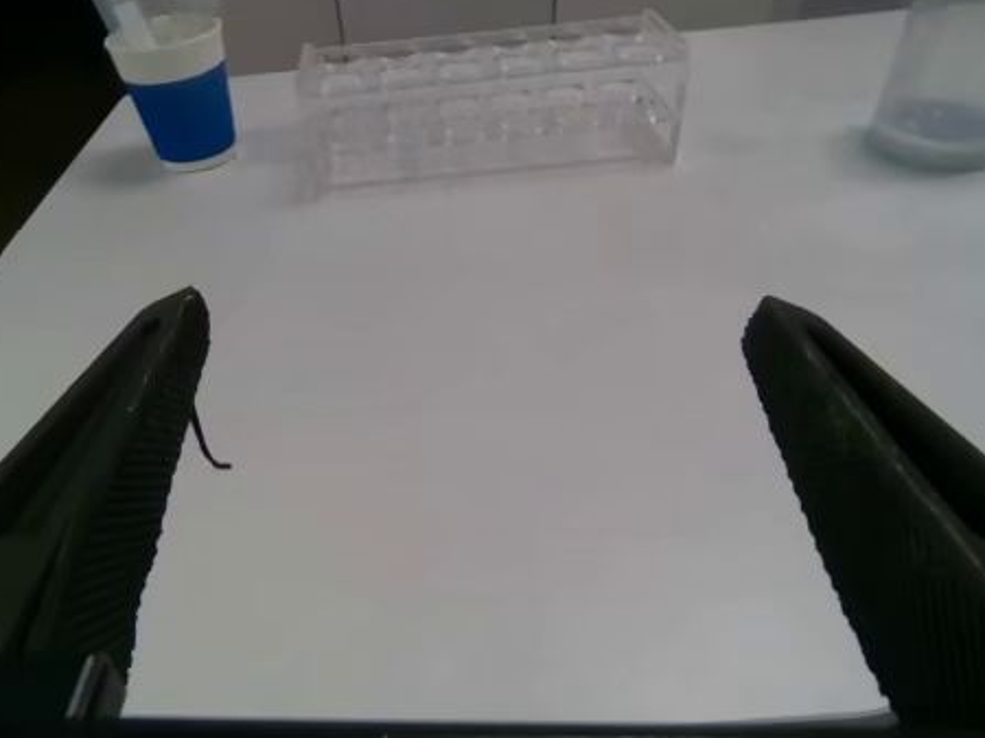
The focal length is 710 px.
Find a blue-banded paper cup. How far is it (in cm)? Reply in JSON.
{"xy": [176, 71], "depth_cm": 45.9}
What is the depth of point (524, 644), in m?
0.23
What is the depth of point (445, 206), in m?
0.44
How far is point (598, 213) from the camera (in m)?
0.42
